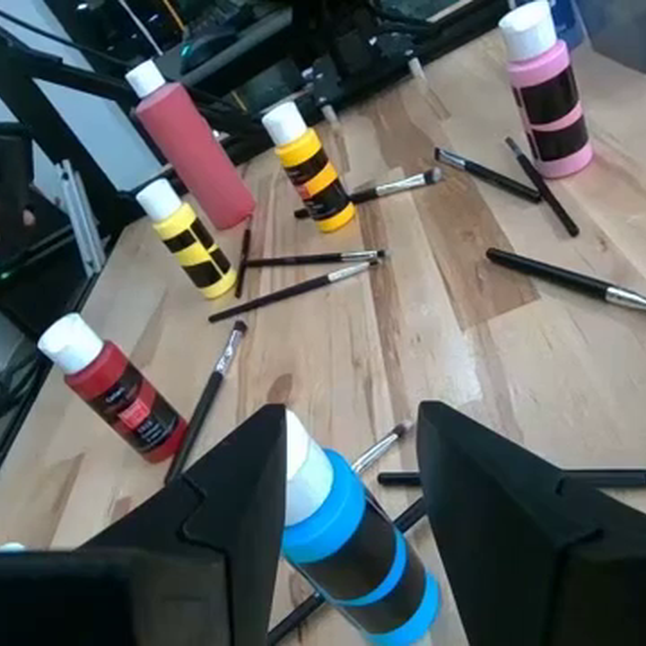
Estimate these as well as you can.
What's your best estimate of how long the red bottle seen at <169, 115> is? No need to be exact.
Approximately 0.17m
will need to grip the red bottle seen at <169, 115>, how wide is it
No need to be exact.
Approximately 0.05m
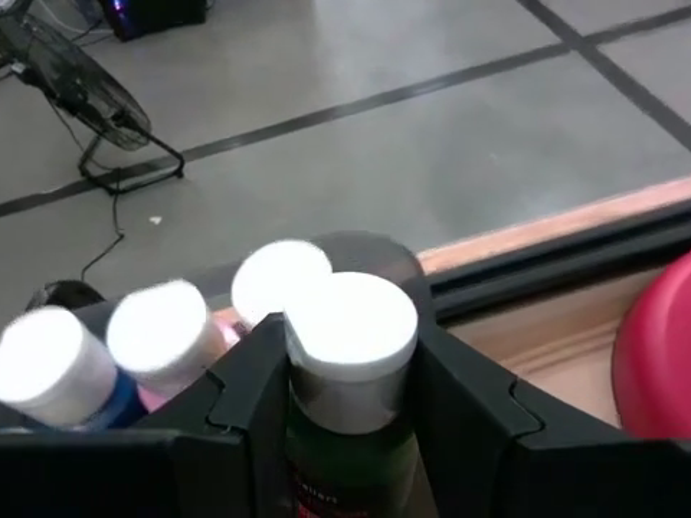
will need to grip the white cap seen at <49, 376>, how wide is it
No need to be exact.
Approximately 0.03m
